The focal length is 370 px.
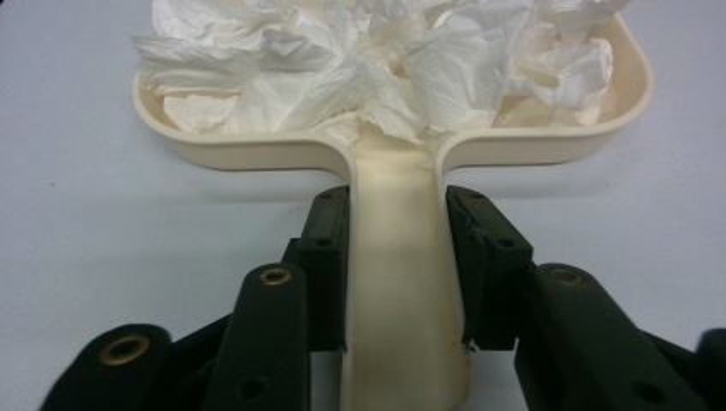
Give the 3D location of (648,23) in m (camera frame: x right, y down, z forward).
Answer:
(0.125, -0.080, 0.162)

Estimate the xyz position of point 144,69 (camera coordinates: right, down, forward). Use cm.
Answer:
(-6.4, -4.0, 10.7)

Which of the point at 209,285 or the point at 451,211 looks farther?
the point at 209,285

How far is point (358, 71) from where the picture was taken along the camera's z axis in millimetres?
107

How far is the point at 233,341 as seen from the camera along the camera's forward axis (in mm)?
54

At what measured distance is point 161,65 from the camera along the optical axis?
10.7 centimetres

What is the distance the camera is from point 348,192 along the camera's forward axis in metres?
0.10

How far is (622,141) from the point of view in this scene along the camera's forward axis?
0.425 feet

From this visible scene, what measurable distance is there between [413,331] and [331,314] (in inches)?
0.87

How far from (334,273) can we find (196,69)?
0.08 meters

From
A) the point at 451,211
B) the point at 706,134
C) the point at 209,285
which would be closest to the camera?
the point at 451,211

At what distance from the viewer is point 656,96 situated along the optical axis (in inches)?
5.50

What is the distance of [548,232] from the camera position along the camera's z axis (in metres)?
0.11

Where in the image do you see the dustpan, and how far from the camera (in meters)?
[398, 283], 0.090 meters

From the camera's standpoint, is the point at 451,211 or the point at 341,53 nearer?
the point at 451,211

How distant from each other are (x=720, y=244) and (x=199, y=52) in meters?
0.16

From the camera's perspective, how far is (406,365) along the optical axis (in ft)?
0.27
